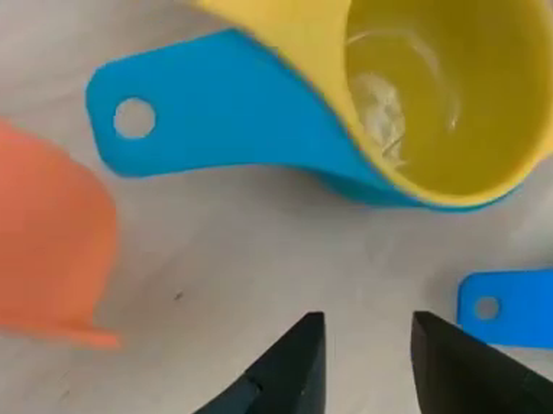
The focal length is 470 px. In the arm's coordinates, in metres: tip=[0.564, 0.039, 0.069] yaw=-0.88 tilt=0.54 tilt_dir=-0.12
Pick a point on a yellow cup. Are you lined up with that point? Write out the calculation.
Yellow cup: pixel (435, 74)
Where the gripper would land: (267, 308)
Error right in the picture ≈ 0.058 m
Error up in the picture ≈ 0.091 m
Picture right, in the arm's axes = (cos(yaw), sin(yaw)) = (cos(-0.88), sin(-0.88)) = (0.637, -0.771)
Picture up, in the arm's axes = (-sin(yaw), cos(yaw)) = (0.771, 0.637)
Move = error right × picture right + error up × picture up = 0.058 × (0.637, -0.771) + 0.091 × (0.771, 0.637) = (0.107, 0.013) m
Goal = tip + move = (0.564, 0.039) + (0.107, 0.013) = (0.671, 0.052) m
Distance to move = √(0.107² + 0.013²) = 0.108 m
Lined up (within 0.02 m)? 0.108 ≥ 0.02, so no
